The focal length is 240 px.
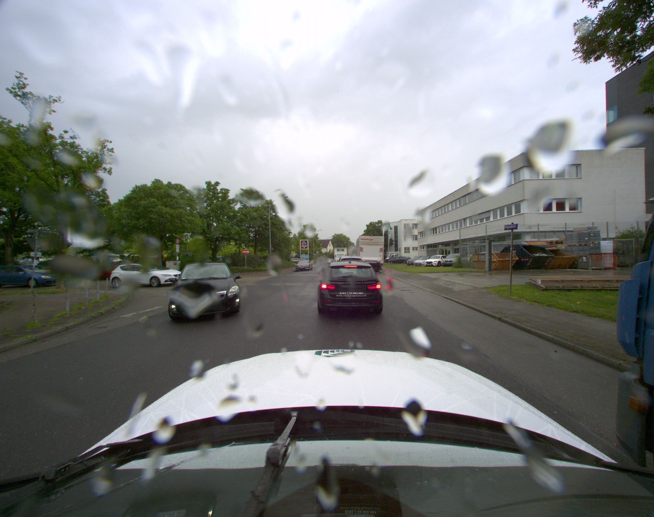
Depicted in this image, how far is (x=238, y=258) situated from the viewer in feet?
94.5

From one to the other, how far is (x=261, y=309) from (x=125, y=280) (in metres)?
12.6

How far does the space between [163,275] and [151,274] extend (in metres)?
0.64

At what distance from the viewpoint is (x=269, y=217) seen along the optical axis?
29.7 m

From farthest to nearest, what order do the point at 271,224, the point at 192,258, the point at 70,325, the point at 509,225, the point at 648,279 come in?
the point at 271,224 → the point at 192,258 → the point at 509,225 → the point at 70,325 → the point at 648,279

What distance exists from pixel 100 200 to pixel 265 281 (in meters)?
25.1

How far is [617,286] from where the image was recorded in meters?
1.63

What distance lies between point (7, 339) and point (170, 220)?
17.8 m

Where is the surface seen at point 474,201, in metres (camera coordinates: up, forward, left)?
(8.23, 36.68, -21.45)

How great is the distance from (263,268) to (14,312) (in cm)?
2142

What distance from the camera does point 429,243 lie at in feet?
167

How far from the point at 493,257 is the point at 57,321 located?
24892 millimetres

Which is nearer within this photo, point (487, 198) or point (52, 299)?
point (52, 299)

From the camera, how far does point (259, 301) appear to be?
8.86 meters

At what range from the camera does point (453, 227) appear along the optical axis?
44626 mm

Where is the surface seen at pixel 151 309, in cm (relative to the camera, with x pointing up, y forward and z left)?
(-169, 808, 594)

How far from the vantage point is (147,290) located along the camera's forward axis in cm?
1315

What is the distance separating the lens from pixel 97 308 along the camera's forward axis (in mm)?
7925

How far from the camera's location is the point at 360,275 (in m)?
6.80

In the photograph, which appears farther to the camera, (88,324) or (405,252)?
(405,252)

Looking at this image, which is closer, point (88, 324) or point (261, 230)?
point (88, 324)

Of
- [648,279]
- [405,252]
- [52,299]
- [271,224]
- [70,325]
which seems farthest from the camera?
[405,252]

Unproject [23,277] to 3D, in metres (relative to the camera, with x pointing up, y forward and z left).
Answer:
(-1.30, 16.06, 20.24)
